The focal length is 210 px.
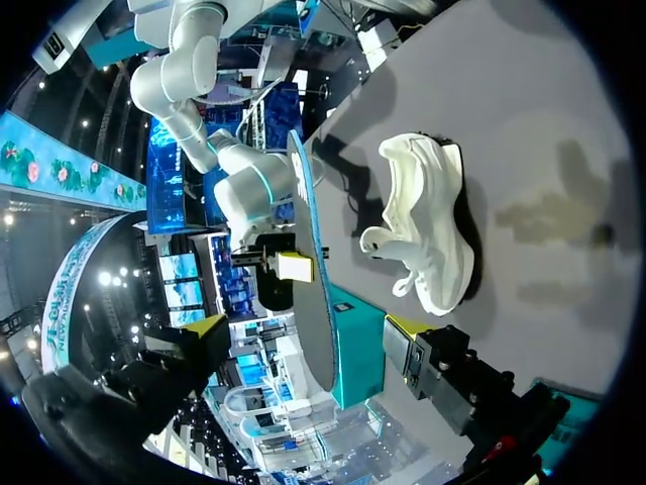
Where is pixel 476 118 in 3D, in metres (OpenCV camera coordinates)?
(0.238, -0.182, 0.208)

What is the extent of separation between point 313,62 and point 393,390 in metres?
3.34

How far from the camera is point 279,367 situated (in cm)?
492.0

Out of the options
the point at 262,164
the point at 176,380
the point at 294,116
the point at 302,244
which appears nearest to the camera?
the point at 176,380

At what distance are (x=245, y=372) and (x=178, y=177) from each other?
593.0cm

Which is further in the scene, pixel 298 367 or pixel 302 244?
pixel 298 367

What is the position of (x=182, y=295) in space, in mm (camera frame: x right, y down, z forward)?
(-4273, 1718, 5735)

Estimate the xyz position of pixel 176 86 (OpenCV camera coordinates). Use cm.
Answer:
(-26.2, -29.1, 25.5)

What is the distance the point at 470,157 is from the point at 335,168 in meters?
0.47

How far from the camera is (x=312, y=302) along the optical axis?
18.9 centimetres

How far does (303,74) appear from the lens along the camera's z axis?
8.279 ft

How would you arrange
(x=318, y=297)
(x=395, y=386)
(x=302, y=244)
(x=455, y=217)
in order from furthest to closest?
(x=395, y=386) > (x=455, y=217) > (x=302, y=244) > (x=318, y=297)

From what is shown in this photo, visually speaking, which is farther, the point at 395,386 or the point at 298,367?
the point at 298,367

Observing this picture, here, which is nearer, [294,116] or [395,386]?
[395,386]

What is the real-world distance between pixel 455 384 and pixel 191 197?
2672 mm

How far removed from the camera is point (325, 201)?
77.6 centimetres

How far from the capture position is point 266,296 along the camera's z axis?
11.38 inches

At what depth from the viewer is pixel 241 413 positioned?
3.93 meters

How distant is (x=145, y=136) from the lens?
4291 mm

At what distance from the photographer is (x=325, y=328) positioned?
0.17 m

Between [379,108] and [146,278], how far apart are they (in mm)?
7295

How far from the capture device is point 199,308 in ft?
19.51

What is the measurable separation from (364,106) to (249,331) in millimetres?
6772
